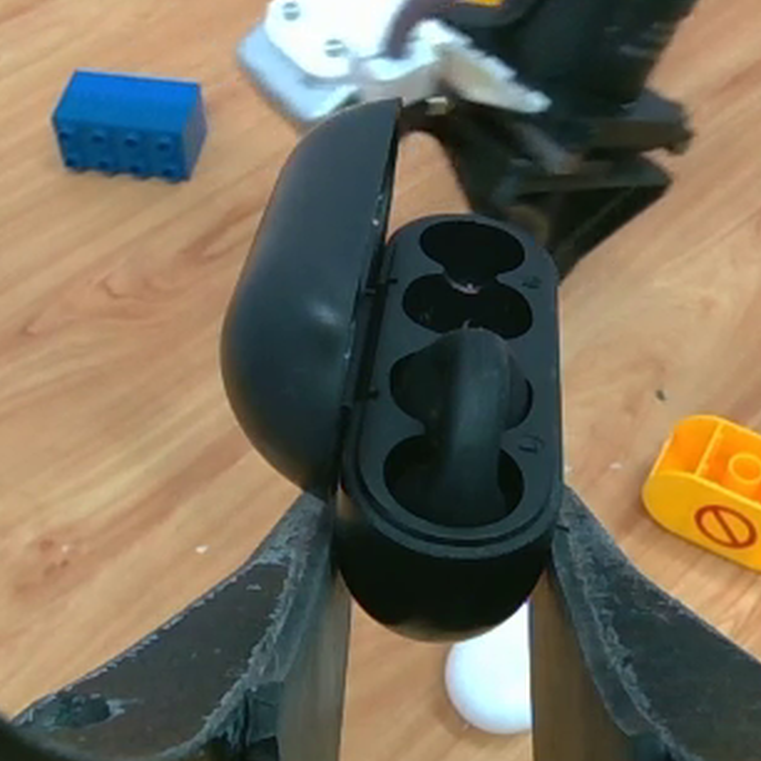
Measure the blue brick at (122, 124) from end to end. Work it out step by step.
Physical span ≈ 7.1 cm
Opposite edges: (53, 118), (204, 133)
Apparent span = √((204 - 53)² + (133 - 118)²) = 152 px
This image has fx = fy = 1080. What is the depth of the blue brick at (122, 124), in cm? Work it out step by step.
Depth = focal length · physical span / apparent span = 1080 · 7.1 / 152 = 50.4 cm
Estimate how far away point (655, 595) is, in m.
0.103
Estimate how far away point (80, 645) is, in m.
0.380
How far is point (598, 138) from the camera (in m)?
0.329
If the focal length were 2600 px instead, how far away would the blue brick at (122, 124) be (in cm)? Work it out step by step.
Depth = focal length · physical span / apparent span = 2600 · 7.1 / 152 = 121.4 cm
